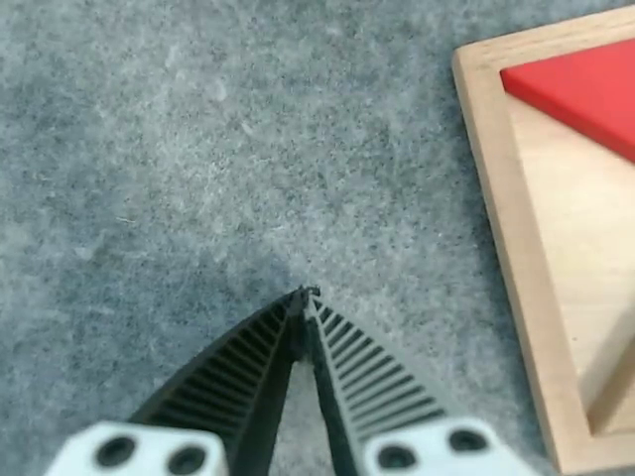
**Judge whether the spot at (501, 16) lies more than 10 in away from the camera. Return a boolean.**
false

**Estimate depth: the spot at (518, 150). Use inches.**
Roughly 4.9 in.

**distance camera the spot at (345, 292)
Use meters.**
Roughly 0.134 m from the viewpoint.

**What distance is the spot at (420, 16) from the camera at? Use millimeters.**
Depth: 140 mm.

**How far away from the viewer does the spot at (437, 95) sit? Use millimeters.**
Roughly 137 mm from the viewpoint.

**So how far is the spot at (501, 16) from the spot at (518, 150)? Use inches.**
About 1.8 in, straight-line.

